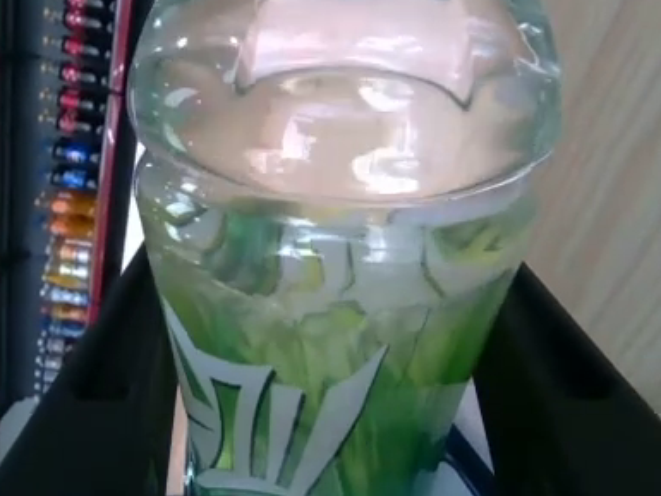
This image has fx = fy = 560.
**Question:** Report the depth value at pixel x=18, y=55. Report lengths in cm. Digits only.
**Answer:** 155.0

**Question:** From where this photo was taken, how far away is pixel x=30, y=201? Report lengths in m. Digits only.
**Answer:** 1.739

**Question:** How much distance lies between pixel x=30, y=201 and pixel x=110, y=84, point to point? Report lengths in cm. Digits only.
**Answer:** 49.3

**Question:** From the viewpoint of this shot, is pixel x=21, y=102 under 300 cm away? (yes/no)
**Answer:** Yes

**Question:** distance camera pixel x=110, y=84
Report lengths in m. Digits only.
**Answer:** 1.582

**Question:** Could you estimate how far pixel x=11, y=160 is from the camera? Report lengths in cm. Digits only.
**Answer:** 167.3

